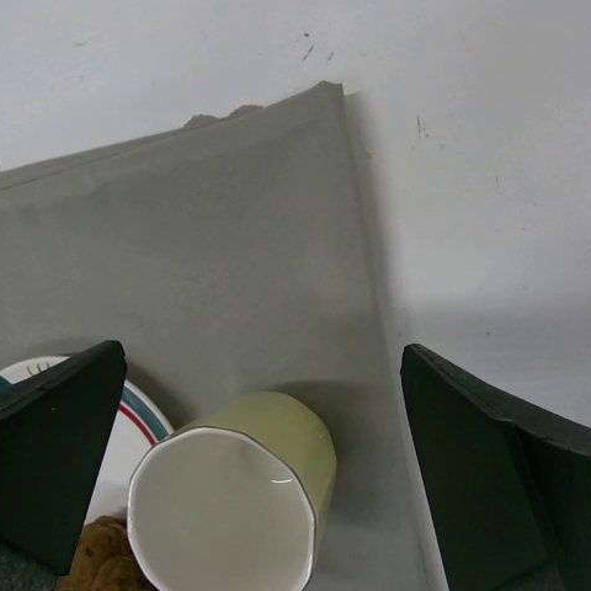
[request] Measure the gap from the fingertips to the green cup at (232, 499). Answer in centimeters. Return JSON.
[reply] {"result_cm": 14.9}
